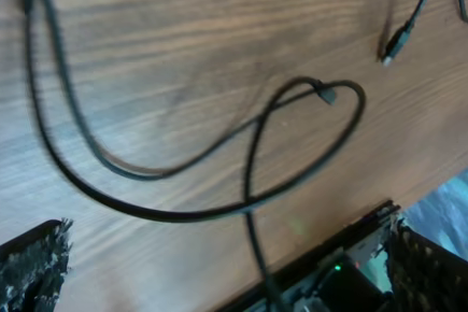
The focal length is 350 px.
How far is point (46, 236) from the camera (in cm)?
8.5
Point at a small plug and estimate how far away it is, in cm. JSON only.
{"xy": [399, 38], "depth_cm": 32.2}
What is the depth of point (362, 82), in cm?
35.4
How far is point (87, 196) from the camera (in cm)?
24.1
